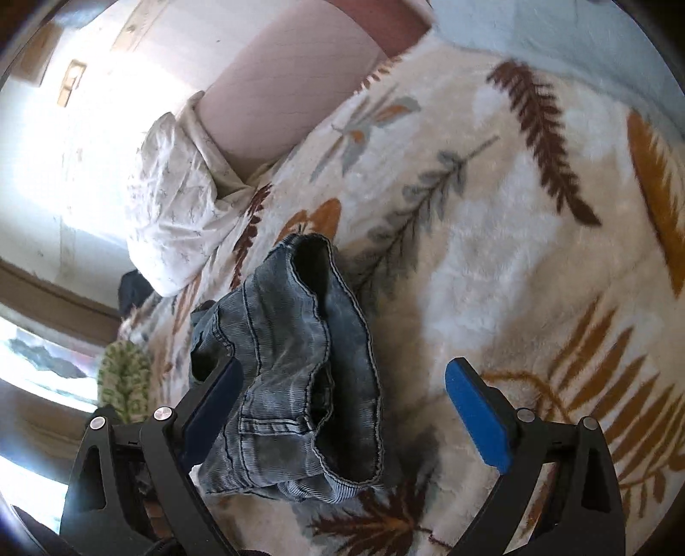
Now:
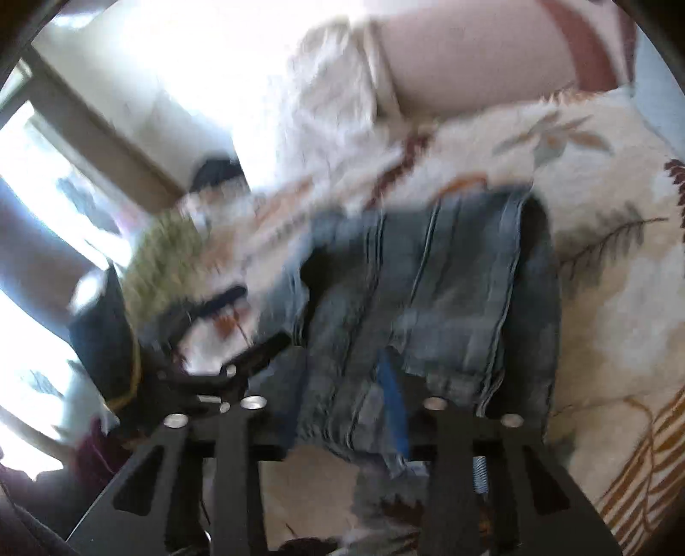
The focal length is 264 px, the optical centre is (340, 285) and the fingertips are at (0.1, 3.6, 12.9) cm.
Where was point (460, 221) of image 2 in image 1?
[264, 292]
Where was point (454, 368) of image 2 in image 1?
[284, 417]
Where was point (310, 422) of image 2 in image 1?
[229, 478]
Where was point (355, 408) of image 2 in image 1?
[241, 460]
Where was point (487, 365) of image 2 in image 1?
[303, 409]
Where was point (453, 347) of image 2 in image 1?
[280, 400]
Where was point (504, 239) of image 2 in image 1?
[299, 290]
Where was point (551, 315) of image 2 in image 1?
[359, 336]
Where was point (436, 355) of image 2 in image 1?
[273, 410]
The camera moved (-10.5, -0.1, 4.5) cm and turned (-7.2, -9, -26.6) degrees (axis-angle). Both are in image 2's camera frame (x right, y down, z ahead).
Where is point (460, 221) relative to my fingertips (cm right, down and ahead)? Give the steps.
Match in image 1: (264, 292)
Lens distortion: too large to triangulate
Depth: about 16.1 cm
Right of the camera: about 8.1 cm
Down from the camera: about -4.3 cm
Offset = (right, down, depth) - fingertips = (8.1, -4.3, 16.1) - (0.1, 3.6, 12.9) = (8.0, -7.9, 3.2) cm
Between the fingers? no
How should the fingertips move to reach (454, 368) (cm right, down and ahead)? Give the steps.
Match in image 1: (284, 417)
Lens distortion: too large to triangulate
Depth: about 13.0 cm
Right of the camera: about 6.3 cm
Down from the camera: about 4.5 cm
Offset = (right, down, depth) - fingertips = (6.3, 4.5, 13.0) - (0.1, 3.6, 12.9) = (6.2, 0.9, 0.1) cm
Between the fingers? no
